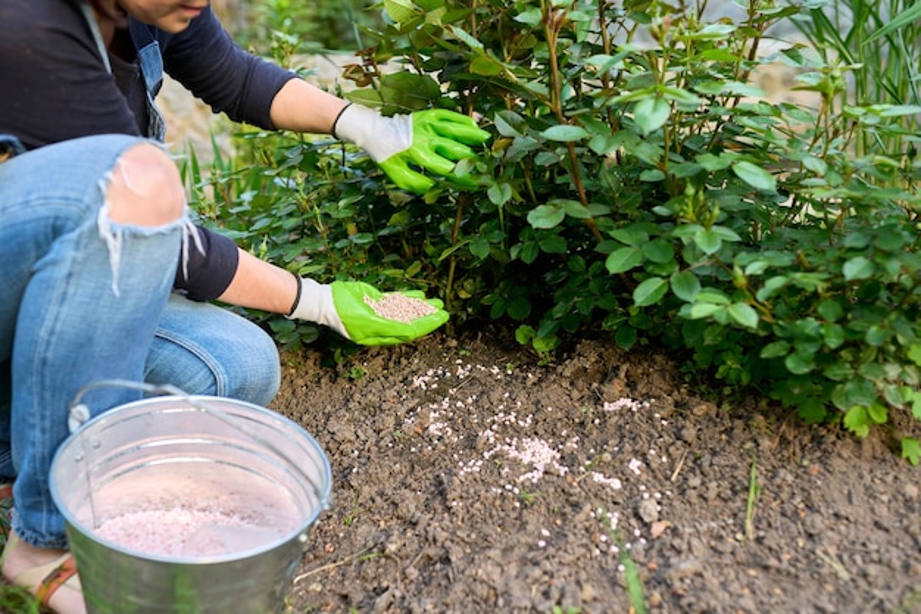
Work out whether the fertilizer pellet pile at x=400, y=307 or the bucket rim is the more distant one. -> The fertilizer pellet pile.
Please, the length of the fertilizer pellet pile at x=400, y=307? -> 9cm.
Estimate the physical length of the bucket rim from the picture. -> 28cm.
